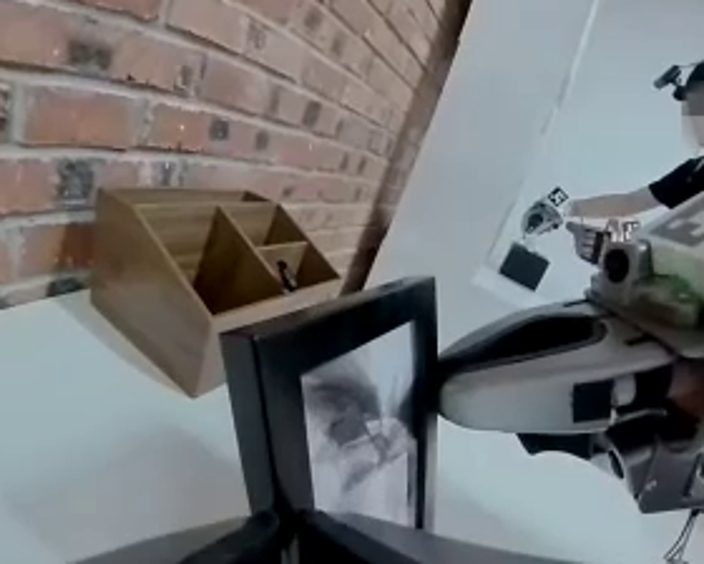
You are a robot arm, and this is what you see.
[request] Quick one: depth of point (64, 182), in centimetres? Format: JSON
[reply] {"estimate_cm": 26.8}
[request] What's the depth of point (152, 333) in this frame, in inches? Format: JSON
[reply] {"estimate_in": 10.6}
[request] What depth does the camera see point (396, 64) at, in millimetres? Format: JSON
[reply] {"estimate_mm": 747}
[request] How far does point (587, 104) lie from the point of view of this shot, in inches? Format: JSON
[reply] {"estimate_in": 53.5}
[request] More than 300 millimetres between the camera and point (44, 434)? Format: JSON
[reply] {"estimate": false}
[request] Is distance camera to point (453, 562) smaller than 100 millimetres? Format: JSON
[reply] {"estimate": true}
